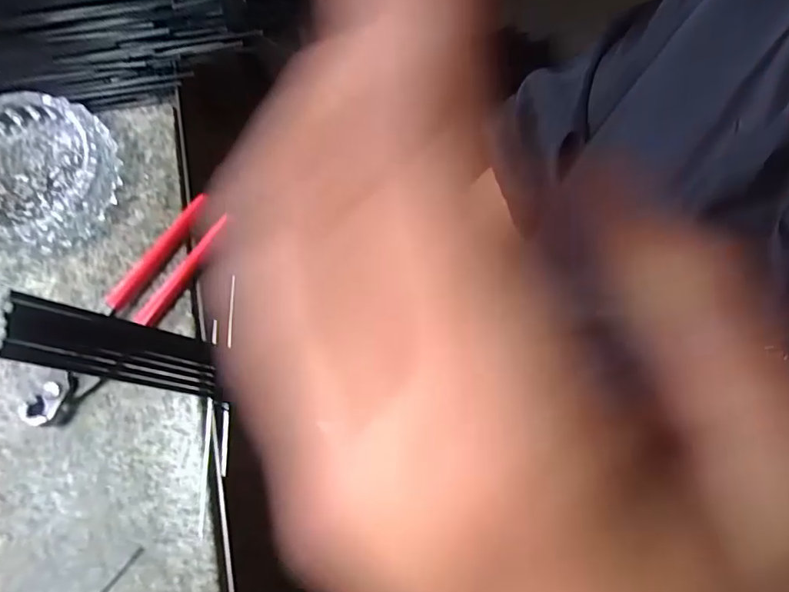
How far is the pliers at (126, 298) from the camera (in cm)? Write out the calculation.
Opposite edges: (200, 193), (200, 398)
Physical size across the view ~ 15.2 cm
Apparent size = 398 - 193 = 205 px
Focal length ~ 470 px
Depth = focal length * physical size / apparent size = 470 * 15.2 / 205 = 34.8 cm
